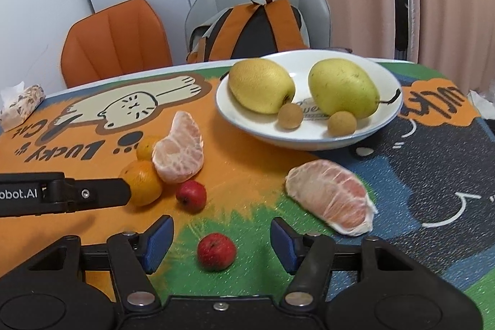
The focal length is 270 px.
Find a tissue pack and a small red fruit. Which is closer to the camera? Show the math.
Tissue pack: pixel (19, 103), depth ~ 53.5 cm
Small red fruit: pixel (216, 249), depth ~ 17.1 cm
Depths: 17.1 < 53.5
Closer: small red fruit
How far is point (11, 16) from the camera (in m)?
0.68
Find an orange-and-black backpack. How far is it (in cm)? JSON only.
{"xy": [252, 30], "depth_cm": 66.3}
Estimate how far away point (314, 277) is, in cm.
6.6
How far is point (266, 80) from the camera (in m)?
0.27
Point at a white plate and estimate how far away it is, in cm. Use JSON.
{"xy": [312, 131], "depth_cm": 26.5}
